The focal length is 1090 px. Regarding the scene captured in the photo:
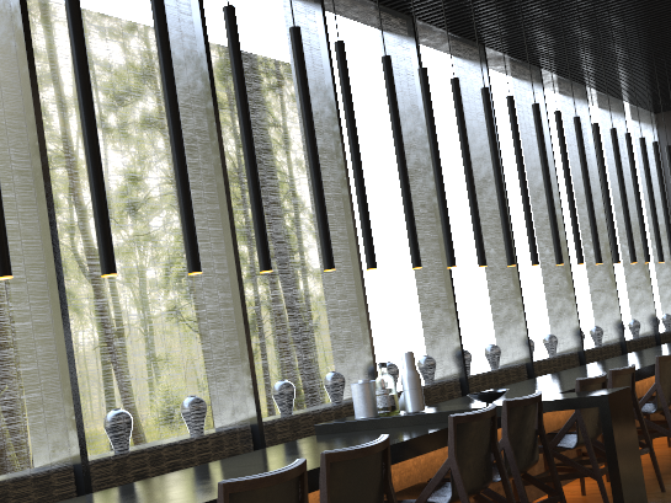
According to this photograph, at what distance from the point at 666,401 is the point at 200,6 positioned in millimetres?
4027

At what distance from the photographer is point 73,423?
216 inches

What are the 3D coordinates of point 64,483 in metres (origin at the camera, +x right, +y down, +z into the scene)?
(-1.35, 1.16, 5.42)

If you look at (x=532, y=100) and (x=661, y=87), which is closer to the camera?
(x=532, y=100)

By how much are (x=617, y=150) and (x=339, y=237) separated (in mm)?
3283

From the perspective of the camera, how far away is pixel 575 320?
11.8 metres

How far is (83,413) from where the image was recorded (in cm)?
560

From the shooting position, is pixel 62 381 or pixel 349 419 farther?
pixel 349 419

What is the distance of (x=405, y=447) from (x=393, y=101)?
2.22 m

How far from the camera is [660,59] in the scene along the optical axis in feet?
41.0

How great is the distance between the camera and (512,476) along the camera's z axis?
521cm

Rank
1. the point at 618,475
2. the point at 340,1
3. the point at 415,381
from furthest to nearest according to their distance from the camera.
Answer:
1. the point at 340,1
2. the point at 415,381
3. the point at 618,475

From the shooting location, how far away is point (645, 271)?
569 inches

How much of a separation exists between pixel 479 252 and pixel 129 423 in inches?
101

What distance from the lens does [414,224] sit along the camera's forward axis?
6356mm

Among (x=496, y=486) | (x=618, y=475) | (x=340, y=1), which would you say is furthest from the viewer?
(x=340, y=1)

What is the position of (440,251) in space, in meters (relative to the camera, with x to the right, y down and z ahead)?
(0.90, 0.00, 9.39)

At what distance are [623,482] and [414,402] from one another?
4.15 ft

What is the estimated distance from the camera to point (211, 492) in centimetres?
413

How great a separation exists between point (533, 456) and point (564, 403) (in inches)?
12.8

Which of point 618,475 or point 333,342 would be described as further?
point 333,342

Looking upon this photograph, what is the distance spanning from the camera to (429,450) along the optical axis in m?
5.31

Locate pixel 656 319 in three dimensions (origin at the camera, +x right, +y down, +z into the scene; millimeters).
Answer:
(4266, 900, 14361)
